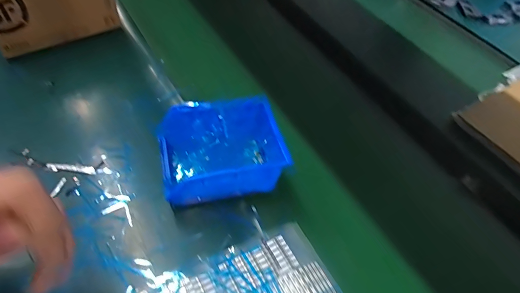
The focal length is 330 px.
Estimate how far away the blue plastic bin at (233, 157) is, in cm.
40.0
